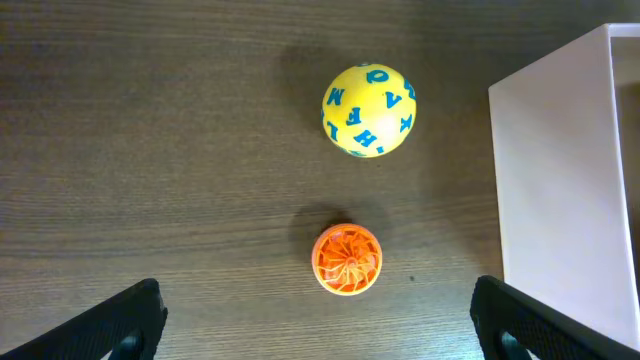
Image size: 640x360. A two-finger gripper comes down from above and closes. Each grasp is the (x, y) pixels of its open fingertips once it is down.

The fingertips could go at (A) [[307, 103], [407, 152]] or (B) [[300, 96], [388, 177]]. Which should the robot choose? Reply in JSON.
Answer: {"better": "A", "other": "slips"}

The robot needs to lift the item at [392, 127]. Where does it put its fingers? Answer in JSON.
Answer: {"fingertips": [[320, 74], [407, 155]]}

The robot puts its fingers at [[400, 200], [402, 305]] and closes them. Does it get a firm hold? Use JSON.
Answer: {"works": false, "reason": "misses"}

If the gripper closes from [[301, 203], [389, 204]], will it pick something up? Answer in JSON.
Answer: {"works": false, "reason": "misses"}

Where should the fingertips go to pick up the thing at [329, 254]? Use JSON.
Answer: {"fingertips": [[312, 292], [373, 220]]}

